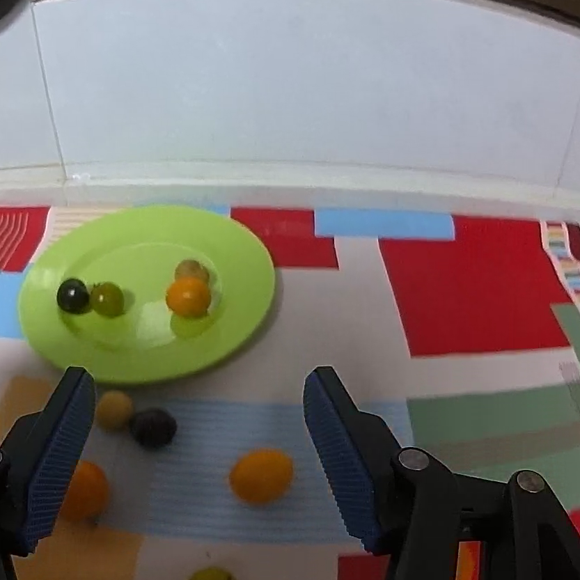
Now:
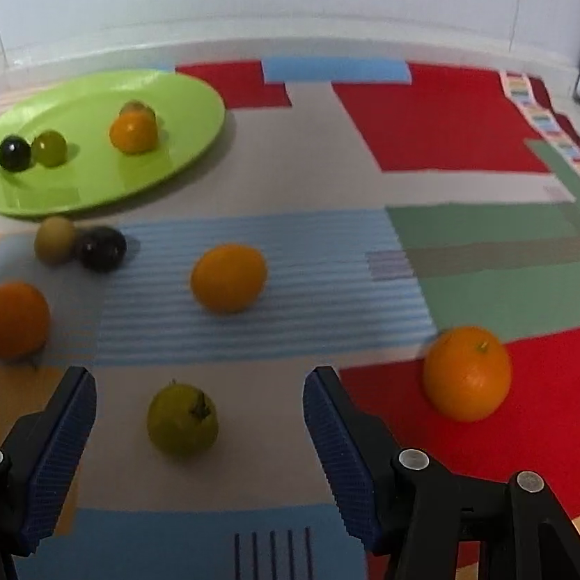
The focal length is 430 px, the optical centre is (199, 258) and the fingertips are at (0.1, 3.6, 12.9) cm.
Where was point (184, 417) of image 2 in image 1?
out of view
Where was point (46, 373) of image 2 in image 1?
[103, 531]
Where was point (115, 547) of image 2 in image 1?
out of view
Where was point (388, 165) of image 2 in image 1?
[419, 349]
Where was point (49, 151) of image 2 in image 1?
[108, 304]
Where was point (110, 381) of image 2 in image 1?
[157, 548]
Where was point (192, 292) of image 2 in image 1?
[230, 485]
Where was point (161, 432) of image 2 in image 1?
out of view
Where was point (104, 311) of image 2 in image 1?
[153, 485]
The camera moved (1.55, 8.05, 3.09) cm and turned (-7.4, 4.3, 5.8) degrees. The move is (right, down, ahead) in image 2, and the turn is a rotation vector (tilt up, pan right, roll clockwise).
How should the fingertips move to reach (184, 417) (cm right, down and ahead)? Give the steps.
Match in image 1: out of view, so can't triangulate
Depth ≈ 14.8 cm
Right of the camera ≈ -0.6 cm
Down from the camera ≈ 5.8 cm
Offset = (right, down, depth) - fingertips = (-0.6, 5.8, 14.8) - (0.1, 3.6, 12.9) = (-0.7, 2.2, 1.9) cm
Between the fingers? no
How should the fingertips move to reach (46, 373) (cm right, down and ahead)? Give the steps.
Match in image 1: (103, 531)
Lens distortion: too large to triangulate
Depth ≈ 19.0 cm
Right of the camera ≈ -7.2 cm
Down from the camera ≈ 5.5 cm
Offset = (right, down, depth) - fingertips = (-7.2, 5.5, 19.0) - (0.1, 3.6, 12.9) = (-7.3, 1.9, 6.1) cm
Between the fingers? no
